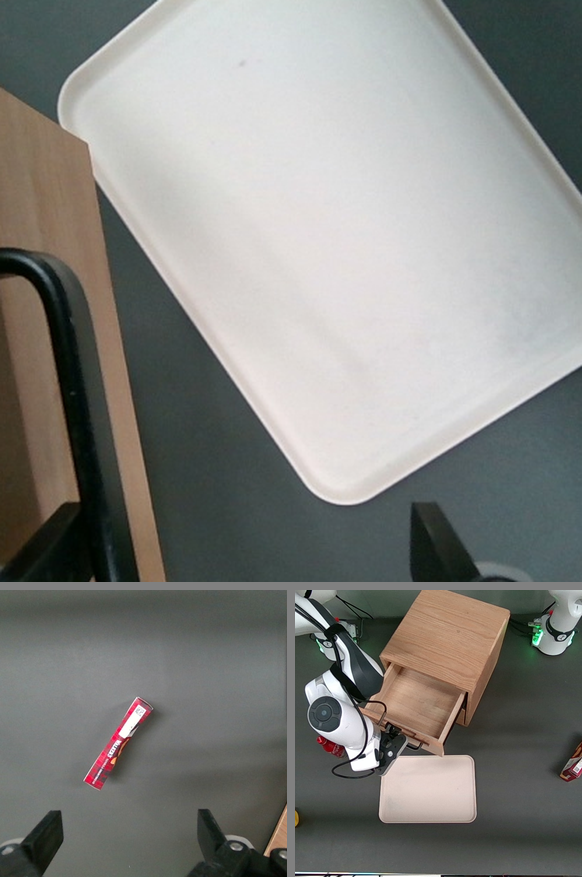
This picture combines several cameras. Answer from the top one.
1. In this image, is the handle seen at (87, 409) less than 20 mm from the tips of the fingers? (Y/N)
N
